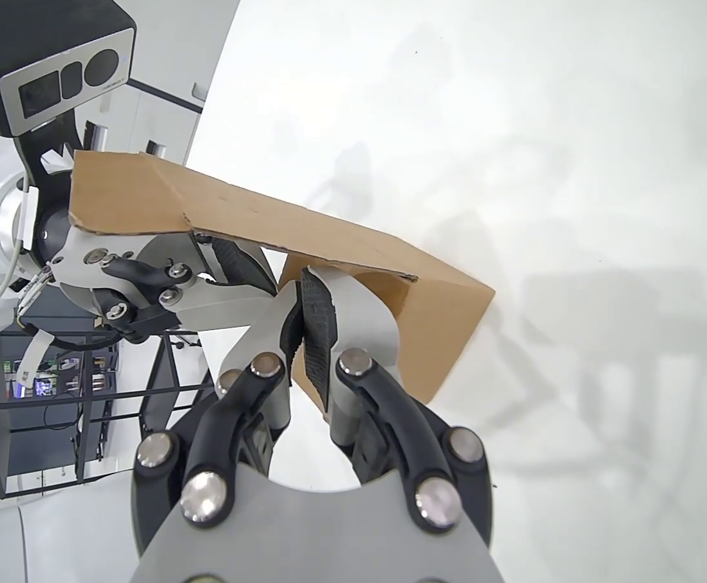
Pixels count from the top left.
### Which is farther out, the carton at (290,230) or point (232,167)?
point (232,167)

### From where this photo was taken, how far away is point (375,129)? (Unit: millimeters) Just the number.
244

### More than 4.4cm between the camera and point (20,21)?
yep

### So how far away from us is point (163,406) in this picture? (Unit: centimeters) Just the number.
137.2

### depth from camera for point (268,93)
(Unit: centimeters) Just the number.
36.7

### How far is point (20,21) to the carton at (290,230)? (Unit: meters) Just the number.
0.123

